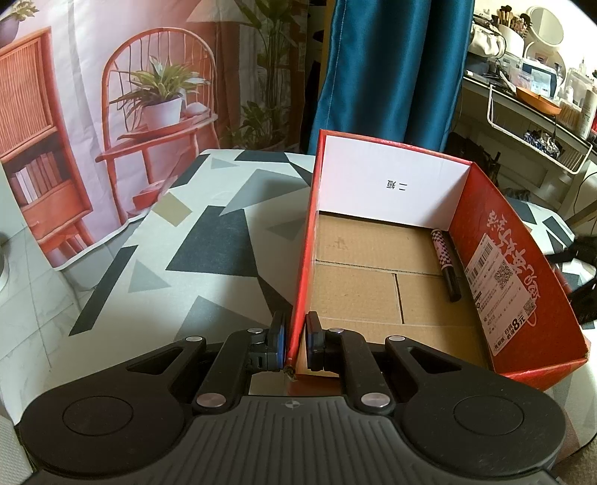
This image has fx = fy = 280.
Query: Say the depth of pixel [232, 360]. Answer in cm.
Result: 7.8 cm.
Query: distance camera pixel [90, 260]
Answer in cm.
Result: 71.4 cm.
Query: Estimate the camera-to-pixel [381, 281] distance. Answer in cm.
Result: 29.5 cm.
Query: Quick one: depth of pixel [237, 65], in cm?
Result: 79.4 cm.
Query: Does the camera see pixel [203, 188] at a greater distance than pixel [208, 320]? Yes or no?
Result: Yes.
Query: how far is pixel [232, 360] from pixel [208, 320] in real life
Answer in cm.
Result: 18.8 cm.
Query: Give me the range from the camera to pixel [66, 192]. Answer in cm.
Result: 56.6 cm.
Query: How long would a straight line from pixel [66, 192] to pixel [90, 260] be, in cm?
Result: 24.1 cm.
